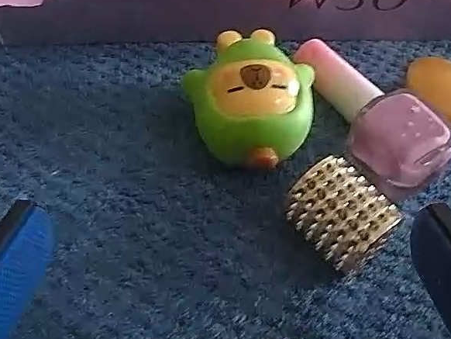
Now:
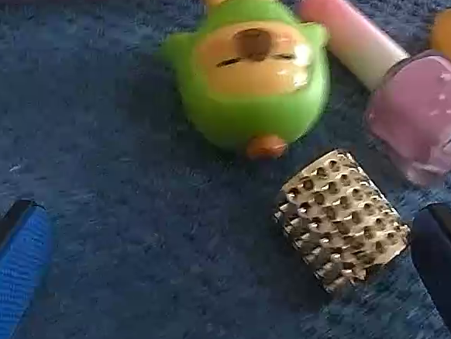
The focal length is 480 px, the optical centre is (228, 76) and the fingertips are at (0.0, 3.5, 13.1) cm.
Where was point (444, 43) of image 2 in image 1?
[416, 84]
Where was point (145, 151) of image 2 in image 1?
[166, 164]
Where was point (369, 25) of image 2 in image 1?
[351, 69]
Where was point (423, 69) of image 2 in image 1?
[396, 103]
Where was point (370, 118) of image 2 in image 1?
[351, 143]
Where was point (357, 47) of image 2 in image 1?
[340, 87]
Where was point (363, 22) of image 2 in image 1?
[346, 66]
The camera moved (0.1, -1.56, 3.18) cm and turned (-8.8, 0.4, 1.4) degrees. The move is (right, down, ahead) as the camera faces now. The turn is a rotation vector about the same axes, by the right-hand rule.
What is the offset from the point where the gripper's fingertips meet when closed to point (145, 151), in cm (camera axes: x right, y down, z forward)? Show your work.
Match in image 1: (166, 164)
Lens distortion: small
With the camera's turn undone = (166, 164) rotated by (8.8, -0.4, -1.4) degrees = (165, 91)
Parallax in y = 91 - 151 = -60 px
Pixels from centre = 91 - 76 = 15 px
Depth = (focal length · move down - pixels from centre · move ahead) / parallax = (480 · (-1.56) - 15 · 3.18) / (-60) = (-748.8 - 47.7) / (-60) = -796.5 / (-60) = 13.3 cm
Right of the camera = (x - centre x) · depth / focal length = (145 - 228) · 13.3 / 480 = -2.3 cm
Down from the camera = (y - centre y) · depth / focal length = (151 - 76) · 13.3 / 480 = 2.1 cm
From the fingertips = (right, down, depth) - fingertips = (-2.3, 2.1, 13.3) - (0.0, 3.5, 13.1) = (-2.3, -1.4, 0.2) cm
Would closing now pinch that exact spot? maybe
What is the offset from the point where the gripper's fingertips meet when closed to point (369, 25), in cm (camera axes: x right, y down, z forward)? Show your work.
Match in image 1: (351, 69)
Lens distortion: small
With the camera's turn undone = (351, 69) rotated by (8.8, -0.4, -1.4) degrees = (348, -8)
Parallax in y = -8 - 25 = -33 px
Pixels from centre = -8 - 76 = -84 px
Depth = (focal length · move down - pixels from centre · move ahead) / parallax = (480 · (-1.56) - (-84) · 3.18) / (-33) = (-748.8 - (-267.12)) / (-33) = -481.68 / (-33) = 14.6 cm
Right of the camera = (x - centre x) · depth / focal length = (369 - 228) · 14.6 / 480 = 4.3 cm
Down from the camera = (y - centre y) · depth / focal length = (25 - 76) · 14.6 / 480 = -1.6 cm
From the fingertips = (right, down, depth) - fingertips = (4.3, -1.6, 14.6) - (0.0, 3.5, 13.1) = (4.3, -5.1, 1.5) cm
Would closing now pinch that exact spot? no
